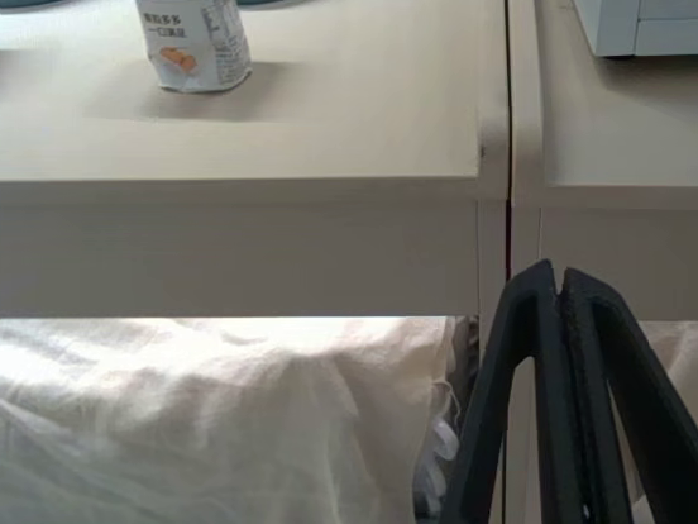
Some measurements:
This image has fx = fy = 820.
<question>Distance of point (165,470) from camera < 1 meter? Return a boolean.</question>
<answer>true</answer>
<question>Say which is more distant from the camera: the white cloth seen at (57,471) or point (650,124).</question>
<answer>white cloth seen at (57,471)</answer>
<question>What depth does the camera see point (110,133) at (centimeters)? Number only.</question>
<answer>47.0</answer>
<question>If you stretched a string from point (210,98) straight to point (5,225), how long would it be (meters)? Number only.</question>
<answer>0.126</answer>
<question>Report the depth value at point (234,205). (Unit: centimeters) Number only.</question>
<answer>43.5</answer>
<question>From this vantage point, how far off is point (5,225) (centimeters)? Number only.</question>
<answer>46.4</answer>
